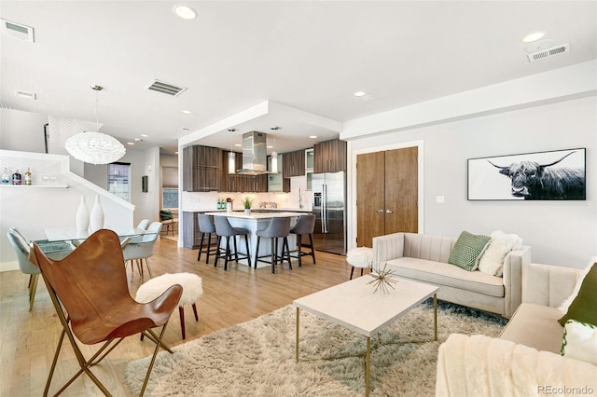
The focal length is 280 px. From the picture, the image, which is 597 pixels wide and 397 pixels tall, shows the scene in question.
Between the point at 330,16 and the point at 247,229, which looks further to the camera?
the point at 247,229

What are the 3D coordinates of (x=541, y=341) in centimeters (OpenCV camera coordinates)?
(136, 80, 154)

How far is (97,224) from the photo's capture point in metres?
3.37

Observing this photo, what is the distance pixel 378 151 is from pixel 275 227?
8.25 feet

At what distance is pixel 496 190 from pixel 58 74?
19.5 ft

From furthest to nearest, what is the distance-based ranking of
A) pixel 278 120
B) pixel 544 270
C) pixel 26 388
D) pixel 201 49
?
pixel 278 120 → pixel 201 49 → pixel 544 270 → pixel 26 388

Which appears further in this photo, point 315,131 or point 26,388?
point 315,131

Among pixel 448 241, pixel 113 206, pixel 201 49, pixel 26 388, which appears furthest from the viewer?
pixel 113 206

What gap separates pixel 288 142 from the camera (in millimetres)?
6676

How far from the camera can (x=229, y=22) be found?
237 centimetres

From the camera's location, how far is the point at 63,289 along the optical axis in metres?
1.69

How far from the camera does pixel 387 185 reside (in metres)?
5.18

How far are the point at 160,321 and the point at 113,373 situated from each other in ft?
2.05

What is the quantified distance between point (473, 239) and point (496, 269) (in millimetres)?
441

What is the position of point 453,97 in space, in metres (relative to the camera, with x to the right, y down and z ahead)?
(2.30, -1.50, 4.07)

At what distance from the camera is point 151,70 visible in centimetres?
322

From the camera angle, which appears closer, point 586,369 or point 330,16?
point 586,369

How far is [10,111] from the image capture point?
5066mm

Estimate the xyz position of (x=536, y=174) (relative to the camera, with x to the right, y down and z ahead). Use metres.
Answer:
(3.14, -0.31, 3.62)

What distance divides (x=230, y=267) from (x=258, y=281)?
101 centimetres

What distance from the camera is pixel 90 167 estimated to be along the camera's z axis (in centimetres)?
807

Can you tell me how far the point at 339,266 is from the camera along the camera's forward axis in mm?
4957

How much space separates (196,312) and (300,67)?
2.87 m
